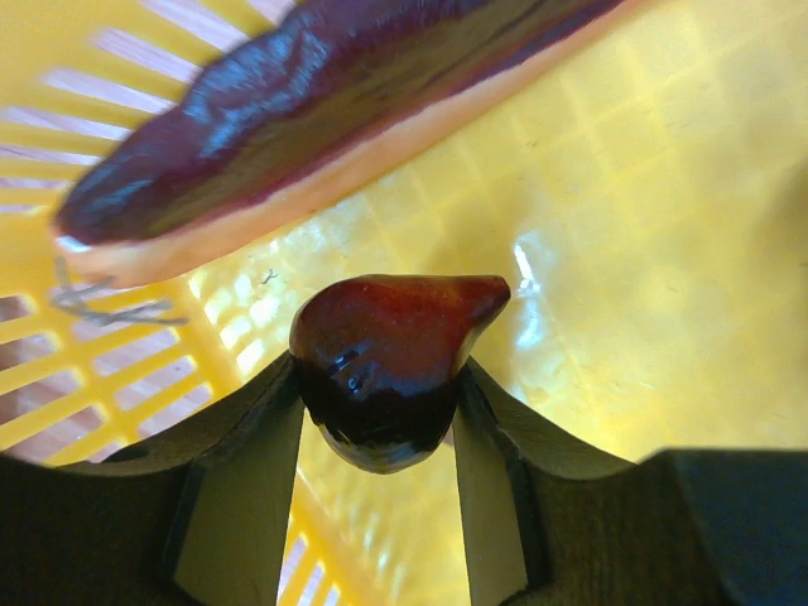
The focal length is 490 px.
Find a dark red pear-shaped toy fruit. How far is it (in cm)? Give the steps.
Pixel: (380, 344)
Edge pixels: (336, 449), (416, 276)
Apparent span = √((416 − 336)² + (449 − 276)²) = 191 px
Real span ≈ 5.0 cm
Distance from the camera = focal length × real span ÷ apparent span = 490 × 5.0 ÷ 191 = 12.8 cm
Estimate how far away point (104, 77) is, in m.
0.110
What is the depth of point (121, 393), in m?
0.179
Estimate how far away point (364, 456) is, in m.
0.122
